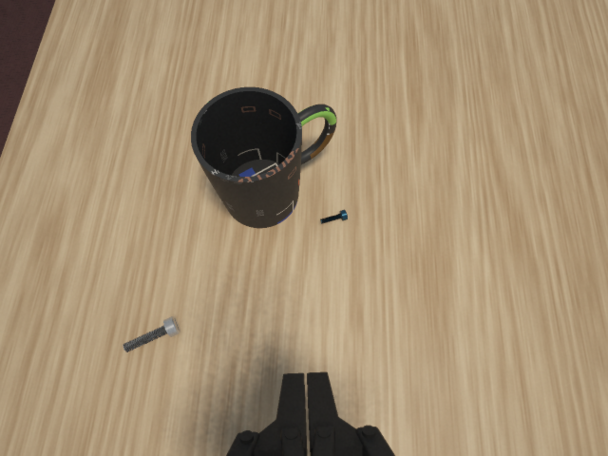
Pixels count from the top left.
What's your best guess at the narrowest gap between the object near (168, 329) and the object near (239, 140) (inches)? about 3.8 inches
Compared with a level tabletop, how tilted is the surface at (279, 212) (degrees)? about 87 deg
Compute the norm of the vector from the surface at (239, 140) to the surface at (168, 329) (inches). about 6.5 inches
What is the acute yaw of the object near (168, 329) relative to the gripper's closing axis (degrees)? about 23 deg
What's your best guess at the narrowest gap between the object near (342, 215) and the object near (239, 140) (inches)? about 1.0 inches
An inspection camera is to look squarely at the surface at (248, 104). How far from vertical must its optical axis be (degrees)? about 88 deg
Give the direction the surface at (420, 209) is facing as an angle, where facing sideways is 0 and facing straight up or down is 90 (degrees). about 90 deg
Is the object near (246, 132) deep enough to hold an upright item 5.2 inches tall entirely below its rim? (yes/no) no
